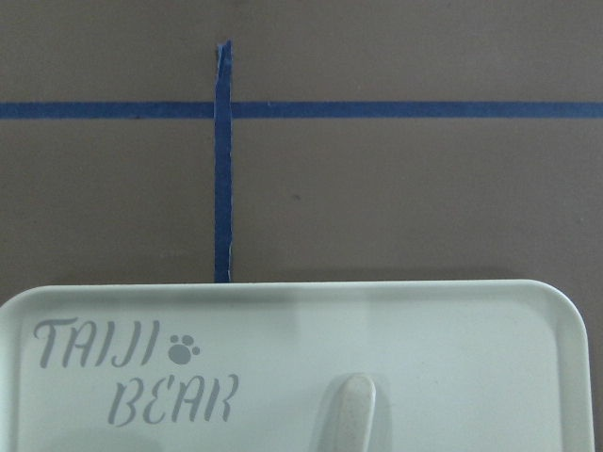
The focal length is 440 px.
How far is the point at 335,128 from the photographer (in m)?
0.249

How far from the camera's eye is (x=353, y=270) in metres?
0.243

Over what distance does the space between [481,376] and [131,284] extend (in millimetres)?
194

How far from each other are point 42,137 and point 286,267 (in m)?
0.151

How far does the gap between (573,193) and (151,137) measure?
24.4 cm

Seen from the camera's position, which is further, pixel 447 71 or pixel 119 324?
pixel 447 71

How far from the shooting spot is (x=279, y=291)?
0.235 metres

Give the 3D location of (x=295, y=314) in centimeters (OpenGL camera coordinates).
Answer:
(-0.4, -4.6, -23.6)

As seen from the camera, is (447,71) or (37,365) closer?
(37,365)

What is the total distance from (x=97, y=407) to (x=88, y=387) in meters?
0.011

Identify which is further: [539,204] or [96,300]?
[539,204]

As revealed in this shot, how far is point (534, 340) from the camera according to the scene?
0.242m

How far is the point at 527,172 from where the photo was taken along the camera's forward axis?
254mm

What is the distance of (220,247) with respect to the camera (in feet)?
0.787

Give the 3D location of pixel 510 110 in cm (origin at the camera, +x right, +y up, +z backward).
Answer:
(12.2, 6.9, -25.7)

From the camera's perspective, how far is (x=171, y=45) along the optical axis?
248 millimetres

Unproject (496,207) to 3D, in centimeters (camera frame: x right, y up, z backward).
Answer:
(11.1, 1.2, -25.1)

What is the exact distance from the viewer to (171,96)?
24.5 cm

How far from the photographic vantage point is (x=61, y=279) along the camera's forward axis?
23.3cm

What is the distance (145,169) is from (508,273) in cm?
21.1

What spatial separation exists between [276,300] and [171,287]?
55mm
